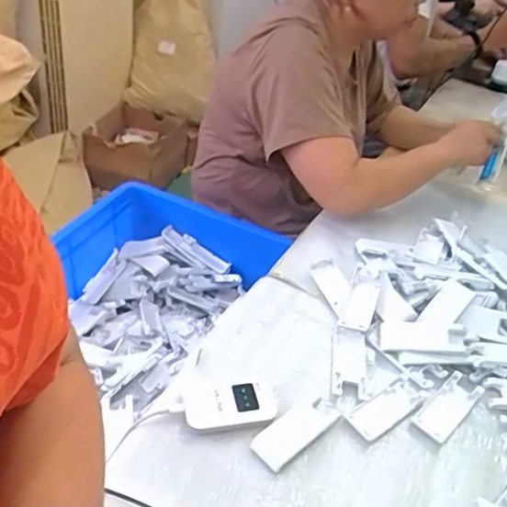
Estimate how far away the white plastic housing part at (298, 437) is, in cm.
57.7
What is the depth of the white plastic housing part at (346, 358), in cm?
66.3
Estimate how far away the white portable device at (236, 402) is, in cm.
59.6
